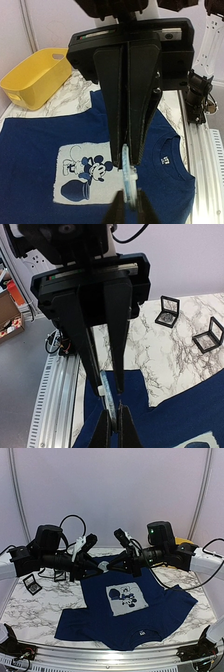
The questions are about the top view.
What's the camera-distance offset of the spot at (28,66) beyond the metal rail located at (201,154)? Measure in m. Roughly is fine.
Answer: 0.26 m
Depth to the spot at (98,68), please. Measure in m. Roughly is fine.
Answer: 0.10 m
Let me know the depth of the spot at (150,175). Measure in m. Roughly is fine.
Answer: 0.37 m
